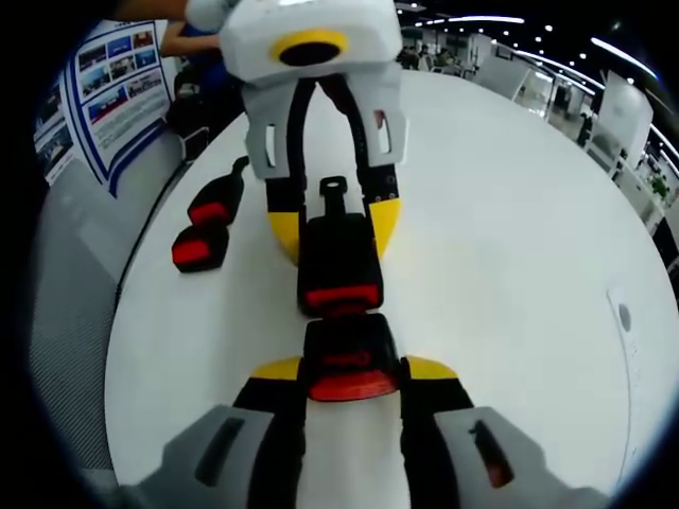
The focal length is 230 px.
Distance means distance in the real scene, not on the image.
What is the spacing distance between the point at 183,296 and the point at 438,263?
0.222 meters

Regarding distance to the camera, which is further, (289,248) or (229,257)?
(229,257)

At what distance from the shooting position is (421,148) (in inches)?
10.90

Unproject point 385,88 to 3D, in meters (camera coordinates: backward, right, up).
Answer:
(-0.098, 0.021, 0.096)

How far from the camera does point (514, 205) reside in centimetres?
20.4

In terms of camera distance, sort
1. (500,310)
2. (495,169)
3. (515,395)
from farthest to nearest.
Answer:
(495,169)
(500,310)
(515,395)

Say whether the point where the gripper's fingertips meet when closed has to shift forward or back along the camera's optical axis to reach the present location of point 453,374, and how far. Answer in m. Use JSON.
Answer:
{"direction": "back", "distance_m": 0.045}

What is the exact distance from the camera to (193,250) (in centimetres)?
15.7

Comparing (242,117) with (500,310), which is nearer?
(500,310)

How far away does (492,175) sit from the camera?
9.39 inches

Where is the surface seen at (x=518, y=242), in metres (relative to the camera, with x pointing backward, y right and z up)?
(-0.172, 0.165, 0.017)

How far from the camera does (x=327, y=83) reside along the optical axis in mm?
109

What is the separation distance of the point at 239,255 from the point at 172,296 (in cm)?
8.2

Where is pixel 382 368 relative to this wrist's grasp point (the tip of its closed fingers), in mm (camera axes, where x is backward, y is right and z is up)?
(25, 13, 8)

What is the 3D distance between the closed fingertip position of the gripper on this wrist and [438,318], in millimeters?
63

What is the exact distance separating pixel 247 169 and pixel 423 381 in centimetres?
31.4

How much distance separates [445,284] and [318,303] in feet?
0.303

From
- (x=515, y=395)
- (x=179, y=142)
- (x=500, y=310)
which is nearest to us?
(x=515, y=395)

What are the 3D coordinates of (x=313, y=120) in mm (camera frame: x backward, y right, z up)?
(-376, -69, 274)

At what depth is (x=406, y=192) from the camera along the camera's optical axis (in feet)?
0.714

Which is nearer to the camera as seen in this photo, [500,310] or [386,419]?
[386,419]

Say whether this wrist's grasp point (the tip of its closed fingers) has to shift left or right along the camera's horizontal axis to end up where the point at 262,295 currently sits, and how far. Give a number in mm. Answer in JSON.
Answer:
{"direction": "left", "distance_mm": 68}

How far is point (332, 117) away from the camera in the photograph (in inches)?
14.81

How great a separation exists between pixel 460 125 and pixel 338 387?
18.64 inches

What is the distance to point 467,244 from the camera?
174mm

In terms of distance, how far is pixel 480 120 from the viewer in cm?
38.4

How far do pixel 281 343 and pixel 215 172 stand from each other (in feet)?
0.962
